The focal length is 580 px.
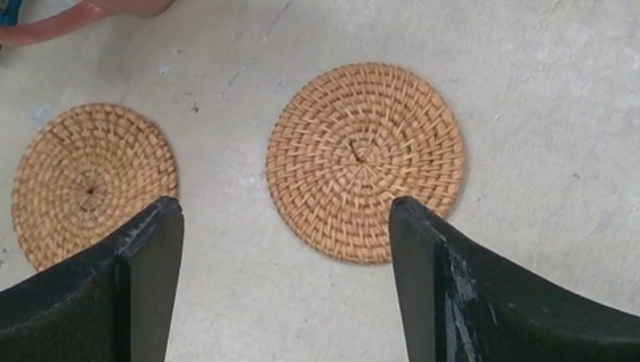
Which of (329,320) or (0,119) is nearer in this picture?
(329,320)

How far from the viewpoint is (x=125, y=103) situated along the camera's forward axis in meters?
0.330

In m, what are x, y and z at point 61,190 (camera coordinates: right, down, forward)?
(-0.150, 0.006, 0.327)

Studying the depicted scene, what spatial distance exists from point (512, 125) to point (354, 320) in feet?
0.398

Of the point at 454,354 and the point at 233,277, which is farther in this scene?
the point at 233,277

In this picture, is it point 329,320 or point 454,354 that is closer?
point 454,354

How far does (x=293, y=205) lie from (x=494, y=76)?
118 millimetres

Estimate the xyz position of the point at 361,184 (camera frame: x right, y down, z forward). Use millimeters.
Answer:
(20, 1, 289)

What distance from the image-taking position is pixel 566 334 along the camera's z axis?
0.210ft

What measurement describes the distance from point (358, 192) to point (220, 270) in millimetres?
85

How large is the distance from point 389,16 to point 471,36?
0.043 metres

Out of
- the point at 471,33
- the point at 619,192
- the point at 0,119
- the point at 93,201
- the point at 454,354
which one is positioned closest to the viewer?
the point at 454,354

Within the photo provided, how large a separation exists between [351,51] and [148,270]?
0.217m

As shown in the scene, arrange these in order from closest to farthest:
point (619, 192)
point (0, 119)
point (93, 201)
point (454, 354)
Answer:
point (454, 354)
point (619, 192)
point (93, 201)
point (0, 119)

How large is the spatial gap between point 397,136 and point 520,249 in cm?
7.8

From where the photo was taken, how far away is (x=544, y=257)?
27.2 centimetres

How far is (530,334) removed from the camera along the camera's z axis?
6.9 centimetres

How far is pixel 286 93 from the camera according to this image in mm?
308

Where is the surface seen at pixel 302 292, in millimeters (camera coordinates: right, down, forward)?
(-9, 56, 295)

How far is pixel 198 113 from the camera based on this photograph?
319mm

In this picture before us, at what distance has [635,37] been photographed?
273 millimetres

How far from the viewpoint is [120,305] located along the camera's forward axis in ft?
0.317

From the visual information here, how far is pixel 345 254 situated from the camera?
0.944 feet
